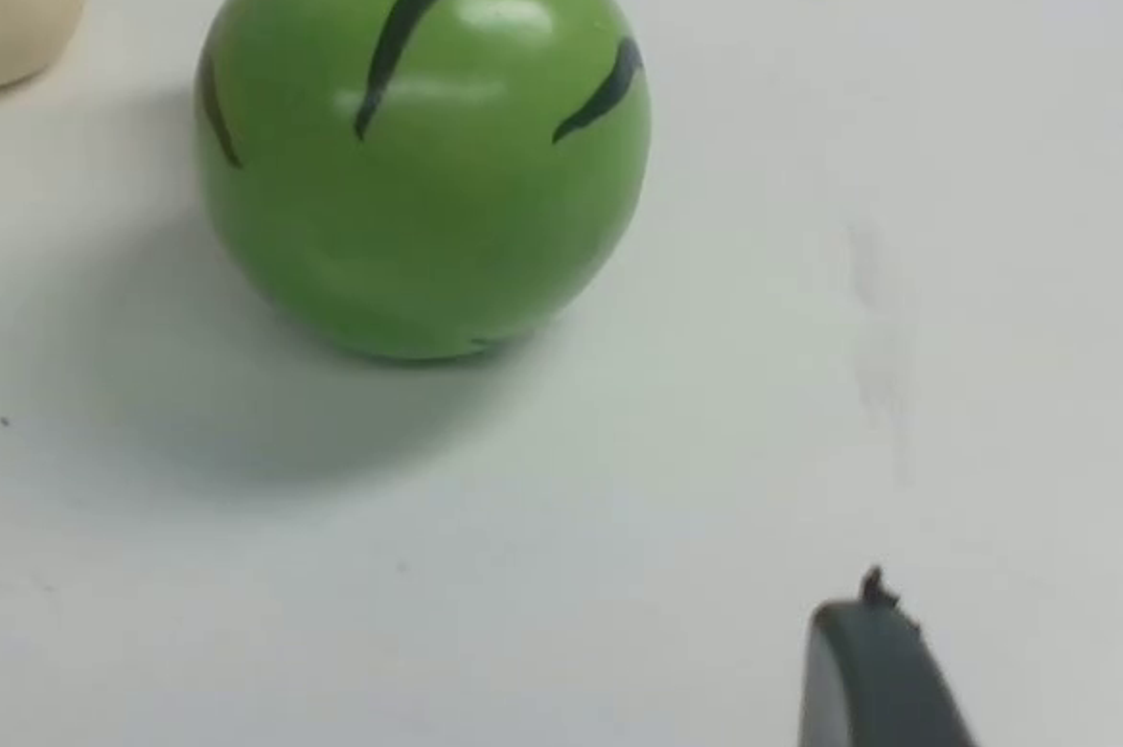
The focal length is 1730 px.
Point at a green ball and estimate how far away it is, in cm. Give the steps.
Position in the image: (418, 92)
Endpoints: (196, 126), (648, 126)
Apparent span = 648 - 196 = 452 px
True span ≈ 7.2 cm
Distance = focal length · true span / apparent span = 1730 · 7.2 / 452 = 27.6 cm
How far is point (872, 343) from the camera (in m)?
0.304
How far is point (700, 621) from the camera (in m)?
0.263
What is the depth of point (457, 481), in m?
0.284
